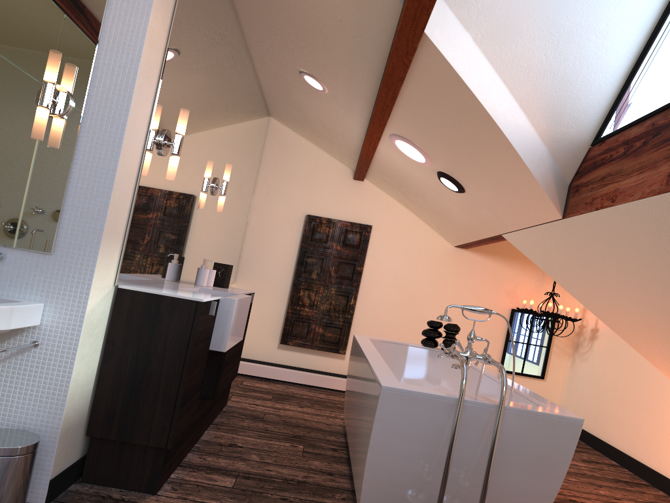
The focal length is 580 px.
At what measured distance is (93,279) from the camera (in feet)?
7.22

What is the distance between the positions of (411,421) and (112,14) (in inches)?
77.3

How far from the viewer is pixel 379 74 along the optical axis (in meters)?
3.08

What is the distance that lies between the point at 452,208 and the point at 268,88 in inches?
70.6

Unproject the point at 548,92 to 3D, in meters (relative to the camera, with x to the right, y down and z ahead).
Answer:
(1.01, -0.86, 2.75)

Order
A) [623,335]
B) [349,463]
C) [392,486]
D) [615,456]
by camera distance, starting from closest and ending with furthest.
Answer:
[392,486] < [623,335] < [349,463] < [615,456]

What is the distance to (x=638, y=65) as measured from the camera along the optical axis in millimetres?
2649

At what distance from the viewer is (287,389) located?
17.0 feet

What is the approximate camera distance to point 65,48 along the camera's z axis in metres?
2.22

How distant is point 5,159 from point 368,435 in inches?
69.8

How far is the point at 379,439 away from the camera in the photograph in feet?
7.51

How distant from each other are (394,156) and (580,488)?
2.57m

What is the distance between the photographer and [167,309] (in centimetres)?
245

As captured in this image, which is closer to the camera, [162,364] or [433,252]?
[162,364]

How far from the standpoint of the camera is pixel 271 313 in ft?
18.6

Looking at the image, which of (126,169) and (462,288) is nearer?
(126,169)

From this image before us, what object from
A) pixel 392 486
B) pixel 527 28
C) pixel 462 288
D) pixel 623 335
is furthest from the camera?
pixel 462 288

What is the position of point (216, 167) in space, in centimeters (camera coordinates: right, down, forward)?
(-78, -71, 384)

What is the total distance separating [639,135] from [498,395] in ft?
4.58

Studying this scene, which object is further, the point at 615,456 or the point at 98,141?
the point at 615,456

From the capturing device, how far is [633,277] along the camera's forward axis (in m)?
2.71

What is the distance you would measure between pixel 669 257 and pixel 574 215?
683 mm

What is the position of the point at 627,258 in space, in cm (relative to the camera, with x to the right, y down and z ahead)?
(135, -8, 267)
